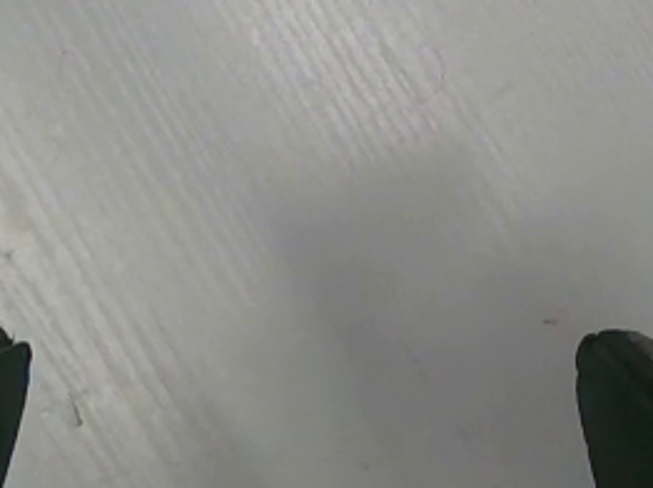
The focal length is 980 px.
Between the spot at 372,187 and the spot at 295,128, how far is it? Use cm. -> 2.3 cm
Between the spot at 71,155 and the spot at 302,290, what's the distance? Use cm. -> 6.5 cm
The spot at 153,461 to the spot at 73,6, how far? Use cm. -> 11.3 cm
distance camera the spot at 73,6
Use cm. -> 23.5 cm
